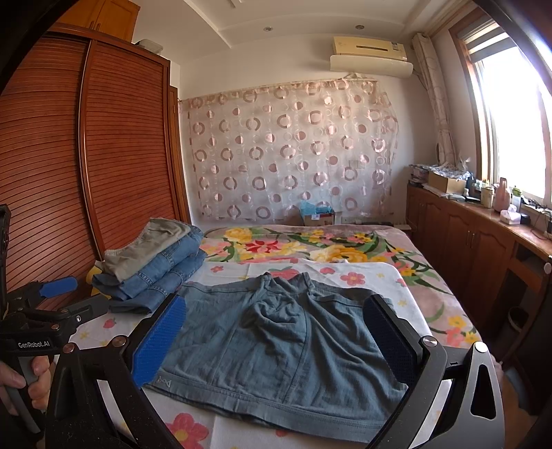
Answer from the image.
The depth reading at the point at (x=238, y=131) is 6.7 feet.
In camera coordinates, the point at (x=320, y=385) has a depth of 0.7 feet.
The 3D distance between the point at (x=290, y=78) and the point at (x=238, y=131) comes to 2.6 feet.
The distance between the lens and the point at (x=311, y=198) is 7.1 feet.
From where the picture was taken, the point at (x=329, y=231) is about 4.8 feet away.
